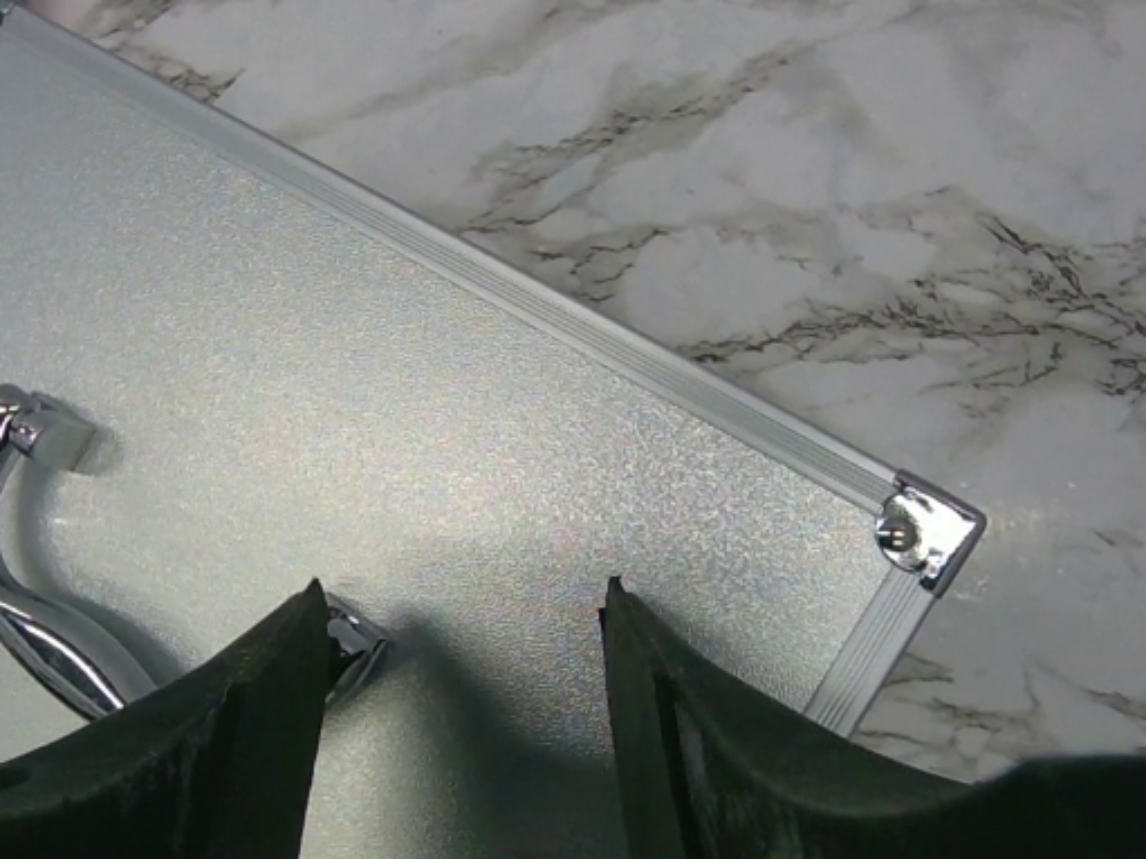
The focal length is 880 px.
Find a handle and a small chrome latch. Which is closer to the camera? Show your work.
Handle: at (61, 647), depth ≈ 17.2 cm
Small chrome latch: at (929, 530), depth ≈ 13.5 cm
Comparison: 13.5 < 17.2
Answer: small chrome latch
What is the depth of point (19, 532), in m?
0.185
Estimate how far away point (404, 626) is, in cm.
16.1
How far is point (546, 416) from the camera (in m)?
0.156
